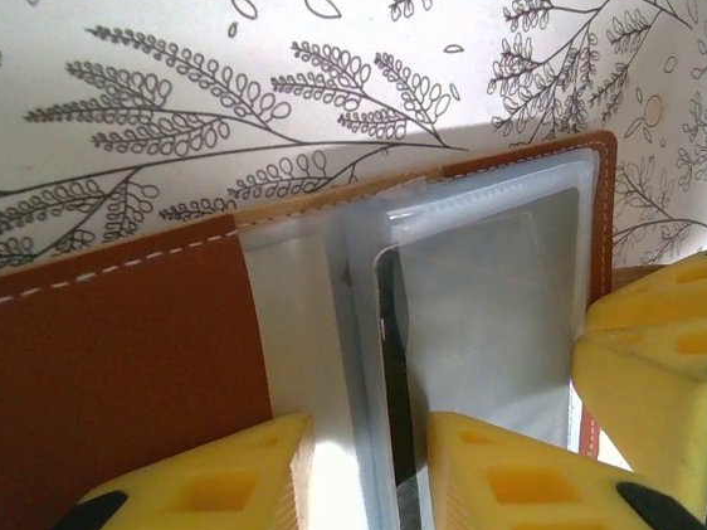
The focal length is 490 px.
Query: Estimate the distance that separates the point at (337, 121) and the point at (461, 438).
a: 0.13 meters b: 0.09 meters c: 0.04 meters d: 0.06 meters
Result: d: 0.06 meters
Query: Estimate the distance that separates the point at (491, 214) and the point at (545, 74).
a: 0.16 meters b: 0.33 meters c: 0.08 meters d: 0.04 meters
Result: d: 0.04 meters
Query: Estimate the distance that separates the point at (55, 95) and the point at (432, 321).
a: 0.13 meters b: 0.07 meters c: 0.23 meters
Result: b: 0.07 meters
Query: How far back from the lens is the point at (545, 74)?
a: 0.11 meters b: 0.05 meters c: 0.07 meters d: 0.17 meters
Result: a: 0.11 meters
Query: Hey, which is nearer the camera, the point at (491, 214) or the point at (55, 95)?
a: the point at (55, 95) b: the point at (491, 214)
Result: a: the point at (55, 95)
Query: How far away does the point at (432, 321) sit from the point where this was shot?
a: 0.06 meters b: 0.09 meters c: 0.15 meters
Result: b: 0.09 meters
